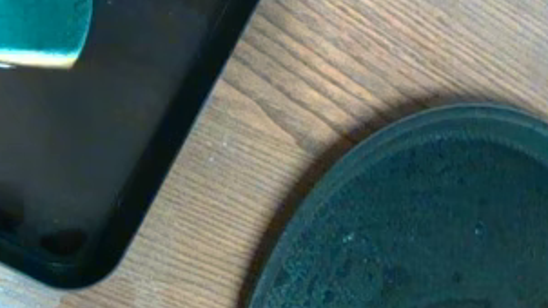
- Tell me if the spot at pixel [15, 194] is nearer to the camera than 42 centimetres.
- Yes.
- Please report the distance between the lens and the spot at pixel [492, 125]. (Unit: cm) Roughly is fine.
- 41 centimetres.
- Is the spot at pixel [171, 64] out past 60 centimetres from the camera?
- No.
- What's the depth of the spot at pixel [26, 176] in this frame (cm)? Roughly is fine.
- 29 centimetres.
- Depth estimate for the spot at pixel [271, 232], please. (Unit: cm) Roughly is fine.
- 35 centimetres.
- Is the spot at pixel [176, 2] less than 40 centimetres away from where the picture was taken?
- Yes.
